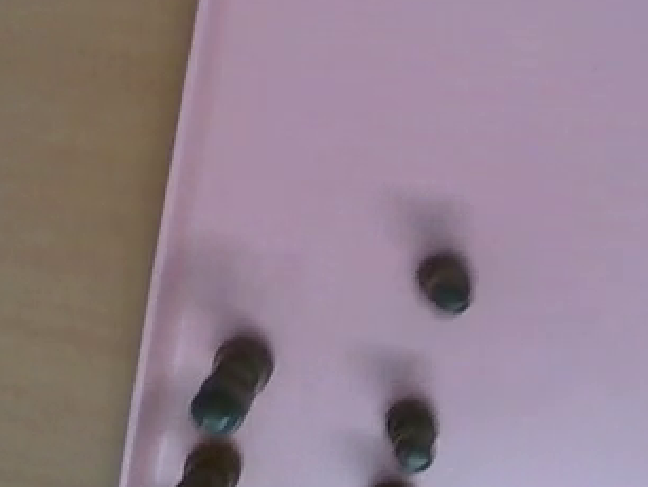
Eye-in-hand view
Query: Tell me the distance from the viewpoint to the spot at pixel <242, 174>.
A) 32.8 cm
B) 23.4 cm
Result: B)
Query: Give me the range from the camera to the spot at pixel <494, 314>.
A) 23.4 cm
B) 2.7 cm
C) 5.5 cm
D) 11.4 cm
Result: A)
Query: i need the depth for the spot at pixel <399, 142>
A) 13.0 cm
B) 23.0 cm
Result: B)
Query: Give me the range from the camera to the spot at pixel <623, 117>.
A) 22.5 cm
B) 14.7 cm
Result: A)
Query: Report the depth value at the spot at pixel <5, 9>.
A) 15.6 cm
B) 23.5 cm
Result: B)
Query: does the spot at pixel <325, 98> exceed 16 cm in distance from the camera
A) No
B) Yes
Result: B)
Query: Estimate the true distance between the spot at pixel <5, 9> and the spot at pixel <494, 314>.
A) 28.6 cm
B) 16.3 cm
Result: B)
